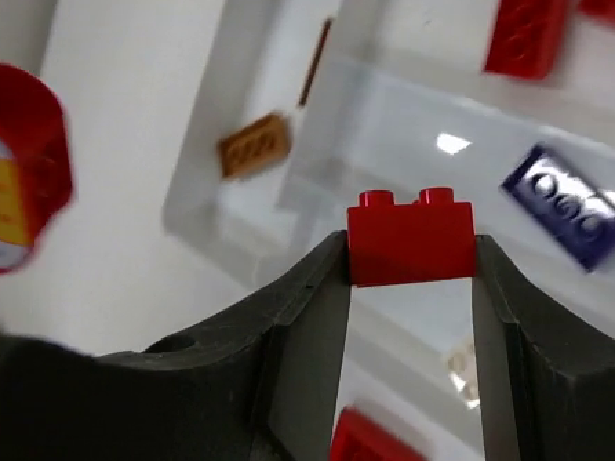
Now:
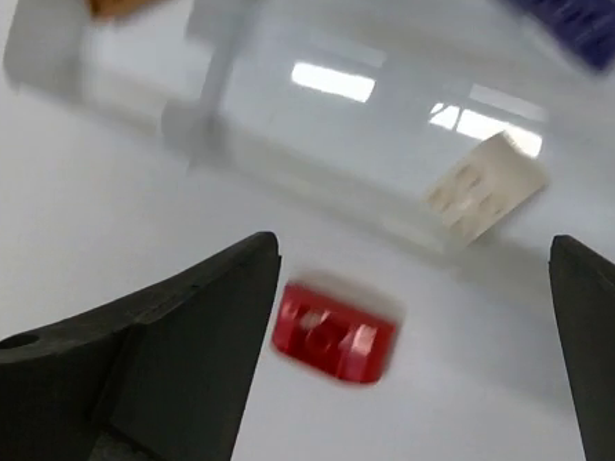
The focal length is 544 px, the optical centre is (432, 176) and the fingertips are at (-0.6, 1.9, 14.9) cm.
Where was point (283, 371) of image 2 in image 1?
out of view
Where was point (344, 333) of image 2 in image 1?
out of view
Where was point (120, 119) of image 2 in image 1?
[228, 264]
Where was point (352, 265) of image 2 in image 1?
[393, 401]
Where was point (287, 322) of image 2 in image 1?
[338, 445]
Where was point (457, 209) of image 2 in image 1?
[466, 375]
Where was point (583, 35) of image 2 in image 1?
[579, 237]
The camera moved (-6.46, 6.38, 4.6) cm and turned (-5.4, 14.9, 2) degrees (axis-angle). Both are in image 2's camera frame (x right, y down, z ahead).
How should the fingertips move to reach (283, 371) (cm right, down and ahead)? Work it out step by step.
In image 1: out of view, so can't triangulate
Depth ≈ 29.5 cm
Right of the camera = (x - centre x) * depth / focal length = (283 - 432) * 29.5 / 544 = -8.1 cm
Down from the camera = (y - centre y) * depth / focal length = (371 - 176) * 29.5 / 544 = 10.6 cm
Offset = (right, down, depth) - fingertips = (-8.1, 10.6, 29.5) - (-0.6, 1.9, 14.9) = (-7.5, 8.7, 14.6) cm
Between the fingers? no
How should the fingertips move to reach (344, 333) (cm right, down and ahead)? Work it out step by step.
In image 1: out of view, so can't triangulate
Depth ≈ 26.8 cm
Right of the camera = (x - centre x) * depth / focal length = (344 - 432) * 26.8 / 544 = -4.3 cm
Down from the camera = (y - centre y) * depth / focal length = (333 - 176) * 26.8 / 544 = 7.7 cm
Offset = (right, down, depth) - fingertips = (-4.3, 7.7, 26.8) - (-0.6, 1.9, 14.9) = (-3.7, 5.8, 11.9) cm
Between the fingers? no
